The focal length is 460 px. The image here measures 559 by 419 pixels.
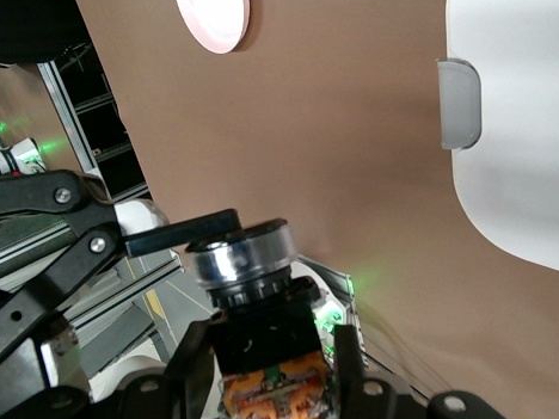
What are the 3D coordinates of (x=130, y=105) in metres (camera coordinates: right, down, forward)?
(-0.376, -0.265, 1.181)

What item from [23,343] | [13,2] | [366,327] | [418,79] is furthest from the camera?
[13,2]

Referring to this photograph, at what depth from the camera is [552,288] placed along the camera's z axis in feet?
1.659

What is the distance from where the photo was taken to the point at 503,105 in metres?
0.289

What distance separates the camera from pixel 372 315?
2.634 feet

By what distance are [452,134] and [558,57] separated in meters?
0.086

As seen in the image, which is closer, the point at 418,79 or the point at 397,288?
the point at 418,79

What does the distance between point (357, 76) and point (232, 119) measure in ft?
1.087

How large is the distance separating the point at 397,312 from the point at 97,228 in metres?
0.632

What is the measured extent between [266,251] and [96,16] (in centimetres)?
114.1

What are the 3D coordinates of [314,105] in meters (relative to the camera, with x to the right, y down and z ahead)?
(0.051, -0.151, 0.661)

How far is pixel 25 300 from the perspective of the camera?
0.186 m

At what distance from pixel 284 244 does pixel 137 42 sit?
37.90 inches

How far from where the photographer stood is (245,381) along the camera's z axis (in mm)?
144

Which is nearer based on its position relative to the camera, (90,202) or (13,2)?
(90,202)

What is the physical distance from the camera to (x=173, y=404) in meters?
0.118

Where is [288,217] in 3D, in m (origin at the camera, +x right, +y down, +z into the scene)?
(0.018, 0.015, 0.859)

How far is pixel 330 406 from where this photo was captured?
0.141 meters

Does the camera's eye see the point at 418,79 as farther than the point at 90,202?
Yes

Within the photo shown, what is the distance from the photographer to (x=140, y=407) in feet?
0.369

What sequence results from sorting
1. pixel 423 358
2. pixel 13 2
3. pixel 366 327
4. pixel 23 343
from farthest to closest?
pixel 13 2 → pixel 366 327 → pixel 423 358 → pixel 23 343

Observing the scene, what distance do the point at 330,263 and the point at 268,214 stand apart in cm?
16.6

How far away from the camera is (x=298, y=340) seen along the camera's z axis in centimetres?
14.8
